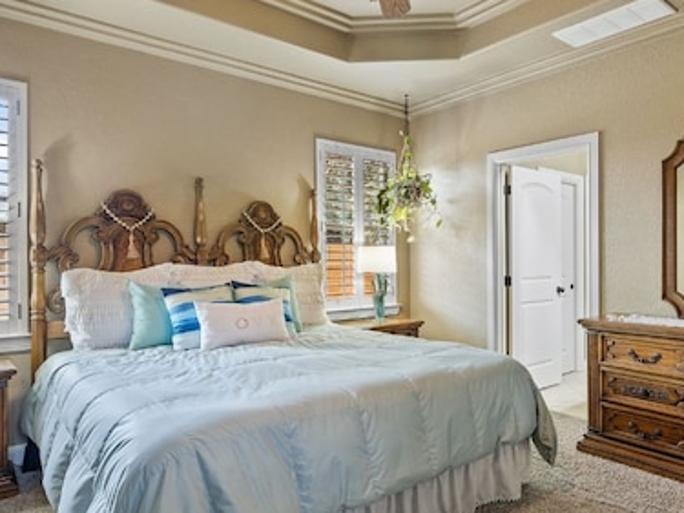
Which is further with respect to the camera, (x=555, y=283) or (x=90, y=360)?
(x=555, y=283)

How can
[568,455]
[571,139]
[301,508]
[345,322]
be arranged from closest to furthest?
[301,508], [568,455], [571,139], [345,322]

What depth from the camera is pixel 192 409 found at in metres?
1.88

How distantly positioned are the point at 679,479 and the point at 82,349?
348 centimetres

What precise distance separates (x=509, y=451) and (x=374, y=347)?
35.7 inches

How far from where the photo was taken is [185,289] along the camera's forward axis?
3527 mm

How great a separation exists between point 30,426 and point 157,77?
243 centimetres

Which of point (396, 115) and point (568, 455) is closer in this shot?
point (568, 455)

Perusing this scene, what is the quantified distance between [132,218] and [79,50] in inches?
44.3

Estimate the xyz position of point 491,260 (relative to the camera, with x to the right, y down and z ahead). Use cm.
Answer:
(134, 3, 460)

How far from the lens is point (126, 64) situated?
154 inches

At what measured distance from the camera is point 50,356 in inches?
136

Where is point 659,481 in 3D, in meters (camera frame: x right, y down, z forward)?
(1.79, 1.27, 2.80)

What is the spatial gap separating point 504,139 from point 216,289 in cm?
266

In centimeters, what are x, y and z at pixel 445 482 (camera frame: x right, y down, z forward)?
(48, 103, 236)

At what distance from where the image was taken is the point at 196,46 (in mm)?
4078

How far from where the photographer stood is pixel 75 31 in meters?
3.72

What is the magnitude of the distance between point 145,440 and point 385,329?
297 centimetres

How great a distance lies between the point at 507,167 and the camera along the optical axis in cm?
458

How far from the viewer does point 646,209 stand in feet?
11.3

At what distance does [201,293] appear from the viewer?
11.3 feet

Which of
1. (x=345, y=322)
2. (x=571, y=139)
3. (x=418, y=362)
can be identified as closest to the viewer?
(x=418, y=362)

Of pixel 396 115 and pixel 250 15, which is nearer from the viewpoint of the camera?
pixel 250 15
